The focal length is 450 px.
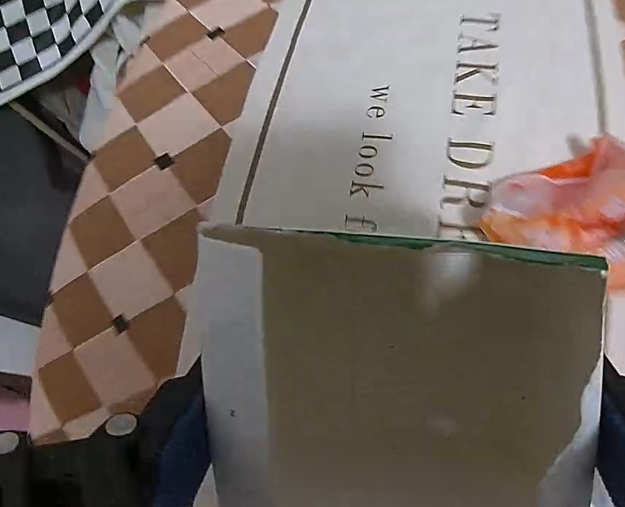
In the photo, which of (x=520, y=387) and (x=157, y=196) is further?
(x=157, y=196)

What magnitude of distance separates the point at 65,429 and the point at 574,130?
384 mm

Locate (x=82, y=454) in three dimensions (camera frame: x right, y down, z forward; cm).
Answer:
(-4.7, 4.0, 7.5)

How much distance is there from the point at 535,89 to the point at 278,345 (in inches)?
9.41

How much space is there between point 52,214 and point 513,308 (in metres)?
0.96

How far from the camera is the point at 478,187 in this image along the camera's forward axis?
0.766 feet

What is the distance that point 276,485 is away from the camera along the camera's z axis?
9.0 centimetres

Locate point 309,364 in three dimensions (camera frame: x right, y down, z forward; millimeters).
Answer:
(-1, 22, 90)

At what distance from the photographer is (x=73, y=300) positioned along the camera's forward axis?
0.947ft

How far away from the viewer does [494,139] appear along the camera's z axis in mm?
239

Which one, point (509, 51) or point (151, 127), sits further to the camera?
point (151, 127)

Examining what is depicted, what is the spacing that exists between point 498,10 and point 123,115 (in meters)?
0.29

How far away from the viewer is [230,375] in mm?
93

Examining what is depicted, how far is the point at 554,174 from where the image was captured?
0.22m

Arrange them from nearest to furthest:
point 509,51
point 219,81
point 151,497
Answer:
1. point 151,497
2. point 509,51
3. point 219,81

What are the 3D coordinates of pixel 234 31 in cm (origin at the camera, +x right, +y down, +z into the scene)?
(-6.7, -17.0, 32.0)

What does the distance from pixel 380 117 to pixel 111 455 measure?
23.6cm

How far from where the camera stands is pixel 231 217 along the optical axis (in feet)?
0.88

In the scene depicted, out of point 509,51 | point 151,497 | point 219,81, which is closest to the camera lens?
point 151,497

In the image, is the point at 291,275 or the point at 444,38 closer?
the point at 291,275

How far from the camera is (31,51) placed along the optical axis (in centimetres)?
62.6

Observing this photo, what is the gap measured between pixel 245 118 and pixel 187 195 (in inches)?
2.48

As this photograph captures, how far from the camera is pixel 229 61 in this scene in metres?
0.31
